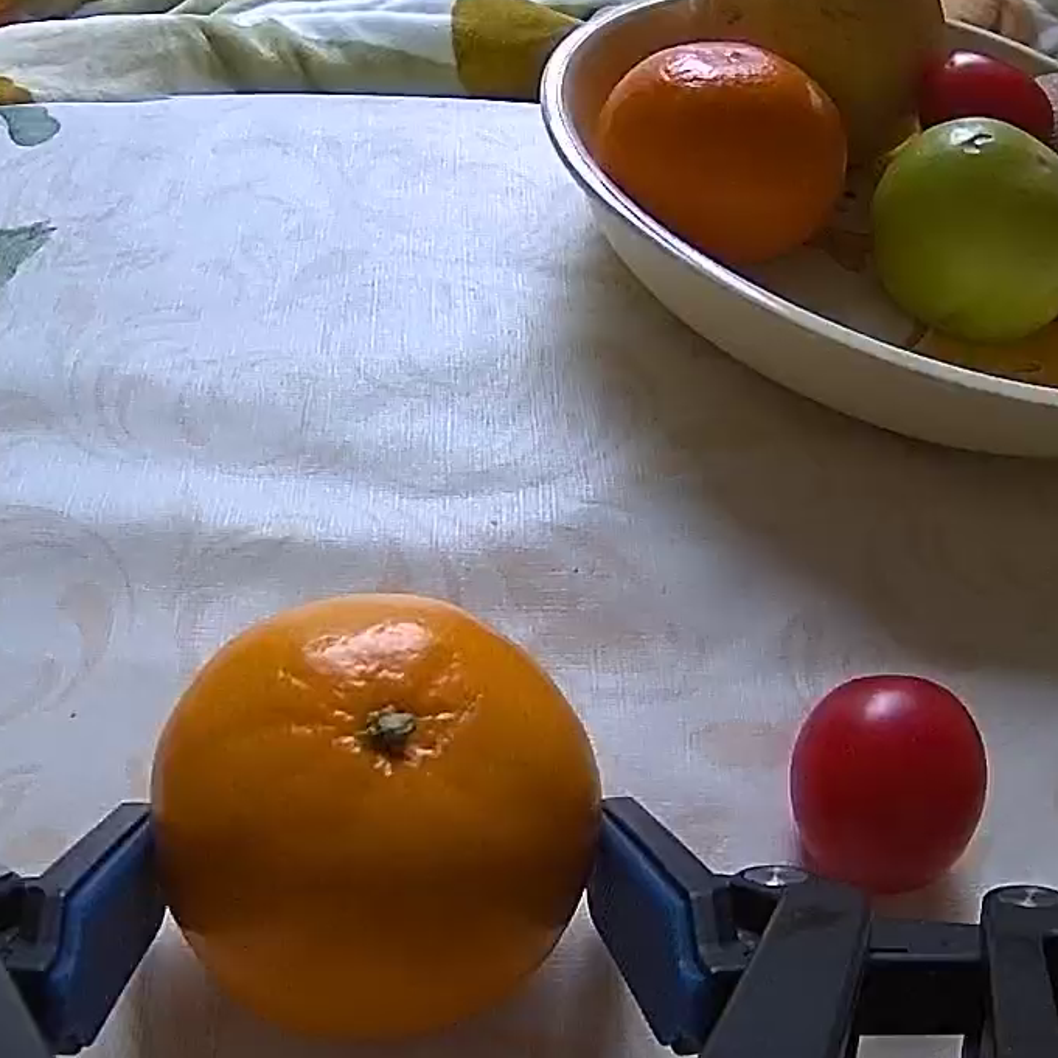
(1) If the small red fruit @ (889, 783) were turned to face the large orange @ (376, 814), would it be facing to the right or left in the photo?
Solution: left
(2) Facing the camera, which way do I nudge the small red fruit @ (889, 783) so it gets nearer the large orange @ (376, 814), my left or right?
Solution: right
